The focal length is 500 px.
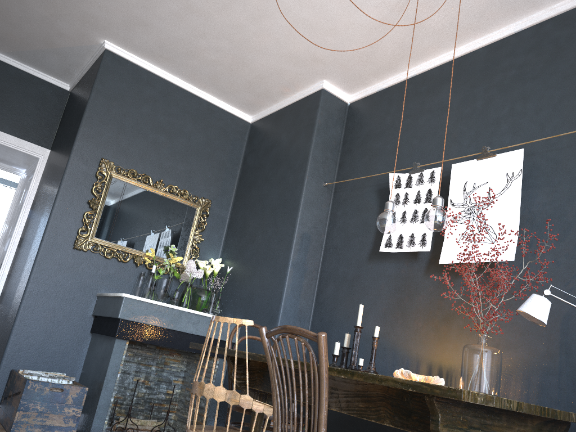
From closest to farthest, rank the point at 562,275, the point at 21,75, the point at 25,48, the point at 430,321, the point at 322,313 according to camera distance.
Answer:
1. the point at 562,275
2. the point at 430,321
3. the point at 322,313
4. the point at 25,48
5. the point at 21,75

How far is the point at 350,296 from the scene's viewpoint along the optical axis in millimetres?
3565

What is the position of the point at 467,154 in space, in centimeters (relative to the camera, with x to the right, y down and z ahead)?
(113, -43, 314)

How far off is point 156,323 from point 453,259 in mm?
2090

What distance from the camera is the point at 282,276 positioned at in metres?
3.77

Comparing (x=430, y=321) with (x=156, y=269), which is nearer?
(x=430, y=321)

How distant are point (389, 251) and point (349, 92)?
163 cm

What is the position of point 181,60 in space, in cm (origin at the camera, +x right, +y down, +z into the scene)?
(-90, -139, 425)

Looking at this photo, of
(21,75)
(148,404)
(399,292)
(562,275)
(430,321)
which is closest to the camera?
(562,275)

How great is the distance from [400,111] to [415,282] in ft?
4.49

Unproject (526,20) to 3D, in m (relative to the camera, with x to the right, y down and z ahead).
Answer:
(1.47, -1.25, 3.07)

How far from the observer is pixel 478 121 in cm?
315

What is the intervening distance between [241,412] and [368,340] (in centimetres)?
105

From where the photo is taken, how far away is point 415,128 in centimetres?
358

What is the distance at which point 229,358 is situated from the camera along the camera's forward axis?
2471 millimetres

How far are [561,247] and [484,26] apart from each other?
157cm

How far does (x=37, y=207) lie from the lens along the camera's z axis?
4407 mm

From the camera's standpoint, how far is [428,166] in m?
3.37

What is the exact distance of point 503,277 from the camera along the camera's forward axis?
7.95 feet

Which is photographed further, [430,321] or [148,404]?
[148,404]

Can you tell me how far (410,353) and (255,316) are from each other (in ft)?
4.37

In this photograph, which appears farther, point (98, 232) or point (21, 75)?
point (21, 75)

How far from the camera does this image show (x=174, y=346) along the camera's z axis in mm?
3665
